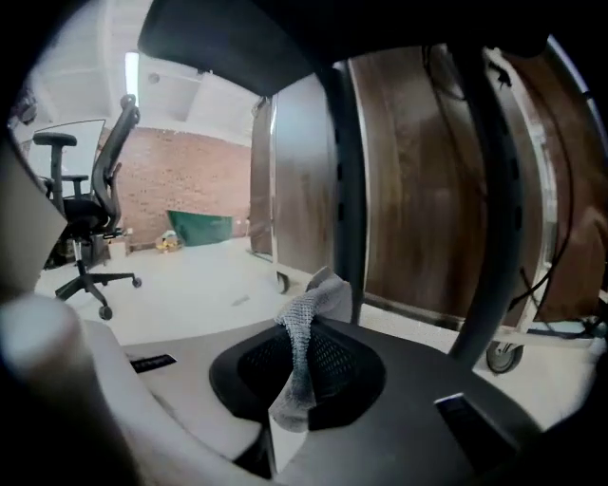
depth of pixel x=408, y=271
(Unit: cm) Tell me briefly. Depth: 24.8 centimetres.
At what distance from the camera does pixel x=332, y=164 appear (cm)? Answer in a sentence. Pixel x=332, y=164 sits about 17.8 centimetres away.
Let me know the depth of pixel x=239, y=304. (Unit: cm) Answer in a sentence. It's about 59.9 centimetres away.
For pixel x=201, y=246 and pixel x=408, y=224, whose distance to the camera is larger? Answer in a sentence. The more distant is pixel x=201, y=246.
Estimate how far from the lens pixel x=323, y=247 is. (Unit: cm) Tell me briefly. About 40.0 centimetres from the camera.
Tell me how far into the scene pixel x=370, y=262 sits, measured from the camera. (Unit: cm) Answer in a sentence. The depth is 30.5 centimetres.
